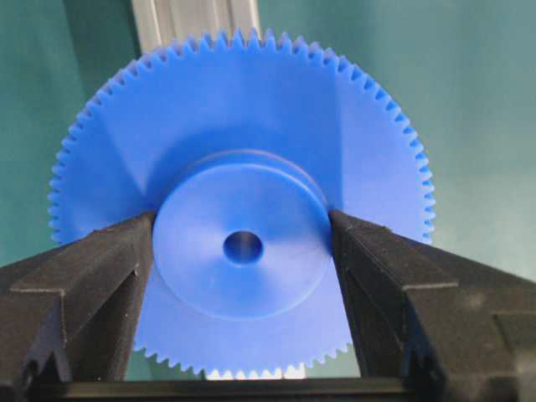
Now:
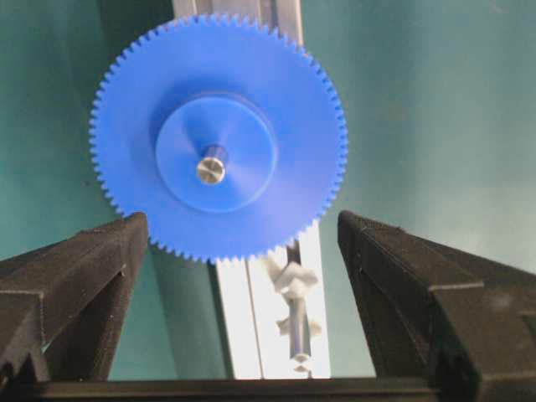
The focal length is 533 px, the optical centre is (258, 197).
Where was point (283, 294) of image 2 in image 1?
hidden
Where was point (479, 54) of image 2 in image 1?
[439, 49]
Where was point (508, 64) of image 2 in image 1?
[468, 60]
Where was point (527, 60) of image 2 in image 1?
[486, 55]
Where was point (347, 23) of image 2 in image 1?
[309, 22]
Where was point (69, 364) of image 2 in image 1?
on the gripper
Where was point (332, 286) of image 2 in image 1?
hidden
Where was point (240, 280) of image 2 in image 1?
hidden
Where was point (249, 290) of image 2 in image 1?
hidden
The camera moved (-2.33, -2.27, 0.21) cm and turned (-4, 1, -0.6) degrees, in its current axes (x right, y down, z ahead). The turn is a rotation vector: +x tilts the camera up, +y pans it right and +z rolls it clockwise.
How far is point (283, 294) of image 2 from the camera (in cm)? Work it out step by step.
Same point in image 1: hidden, so can't triangulate
Estimated depth ≈ 30.5 cm
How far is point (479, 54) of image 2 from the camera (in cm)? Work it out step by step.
Same point in image 1: (439, 49)
Lens distortion: small
Corrected for the turn = (439, 49) rotated by (4, -1, 0.6) degrees = (434, 11)
Shift in x = 434 - 479 = -45 px
Pixels from centre = 434 - 258 = 176 px
Depth = (focal length × move right - pixels from centre × move ahead) / shift = (533 × (-2.33) - 176 × 0.21) / (-45) = (-1241.89 - 36.96) / (-45) = -1278.85 / (-45) = 28.4 cm
